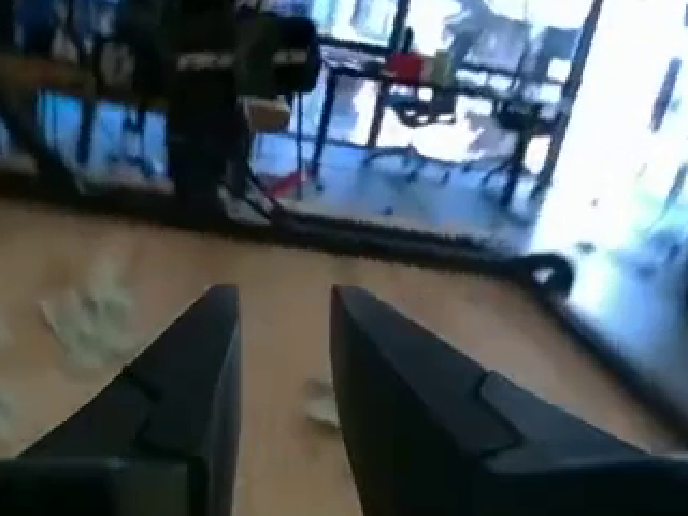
Of the two, the point at 104,291 and the point at 426,134, the farther is the point at 426,134.
The image puts the point at 678,3 at a depth of 4.00 m.
The distance from the camera to the point at 615,155 is 4.20 m.
The camera sees the point at 572,13 at a depth of 4.14 m.
Measured from the camera, the point at 97,261 is 0.61 m away.
As the crow flies, the point at 280,233 to the point at 572,13 is 3.88 m.
